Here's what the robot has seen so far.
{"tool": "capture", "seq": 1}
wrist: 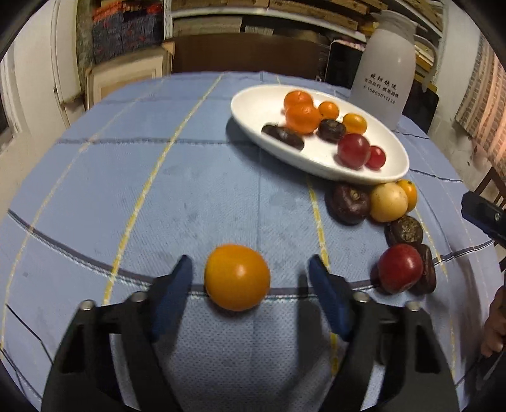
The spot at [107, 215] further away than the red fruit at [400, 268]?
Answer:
Yes
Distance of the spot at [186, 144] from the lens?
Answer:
21.5 centimeters
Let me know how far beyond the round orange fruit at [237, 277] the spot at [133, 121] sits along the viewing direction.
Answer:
16.2 centimeters
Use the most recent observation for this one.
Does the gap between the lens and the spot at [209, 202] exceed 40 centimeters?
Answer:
No
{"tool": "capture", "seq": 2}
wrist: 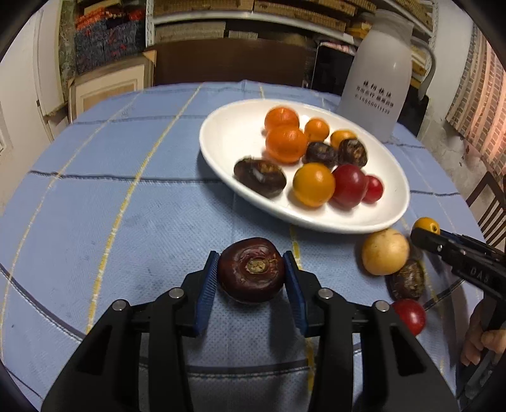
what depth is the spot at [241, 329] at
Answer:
10.8 centimeters
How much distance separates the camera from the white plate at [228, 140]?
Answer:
22.2 centimeters
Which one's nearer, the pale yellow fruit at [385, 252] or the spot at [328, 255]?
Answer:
The pale yellow fruit at [385, 252]
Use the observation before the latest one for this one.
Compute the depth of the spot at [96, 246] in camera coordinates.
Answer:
12.3 centimeters
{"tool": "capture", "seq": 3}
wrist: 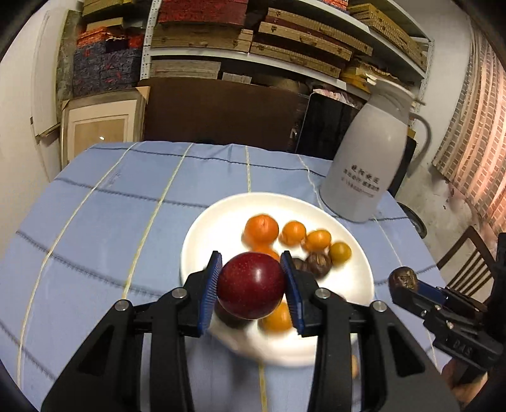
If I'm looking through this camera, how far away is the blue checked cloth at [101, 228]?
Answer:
23.6 centimeters
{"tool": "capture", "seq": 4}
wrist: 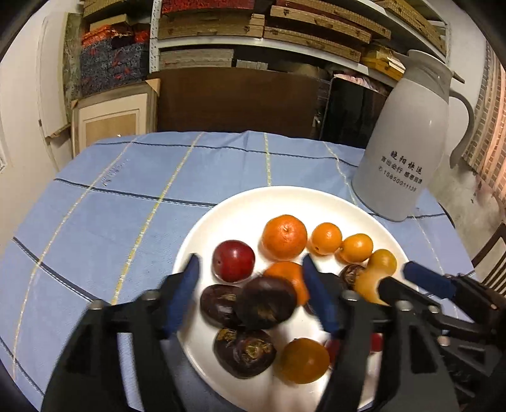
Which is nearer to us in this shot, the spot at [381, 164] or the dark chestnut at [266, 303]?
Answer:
The dark chestnut at [266, 303]
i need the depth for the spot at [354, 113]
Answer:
86.5 centimeters
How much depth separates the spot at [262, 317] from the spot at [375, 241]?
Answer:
10.4 centimeters
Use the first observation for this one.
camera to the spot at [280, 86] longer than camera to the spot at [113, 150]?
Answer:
Yes
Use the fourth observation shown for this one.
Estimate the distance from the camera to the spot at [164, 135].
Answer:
41.9 centimeters
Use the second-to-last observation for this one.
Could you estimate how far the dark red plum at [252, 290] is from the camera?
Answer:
9.6 centimeters
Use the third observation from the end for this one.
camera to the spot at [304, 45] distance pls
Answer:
76.0 centimeters
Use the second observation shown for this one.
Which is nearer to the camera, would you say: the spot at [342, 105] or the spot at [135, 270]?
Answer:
The spot at [135, 270]
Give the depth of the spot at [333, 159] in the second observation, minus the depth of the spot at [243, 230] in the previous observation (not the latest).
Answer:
-8.9 centimeters
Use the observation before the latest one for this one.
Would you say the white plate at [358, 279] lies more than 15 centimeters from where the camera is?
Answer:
Yes
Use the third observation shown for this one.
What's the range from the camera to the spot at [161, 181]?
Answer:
35.4 centimeters
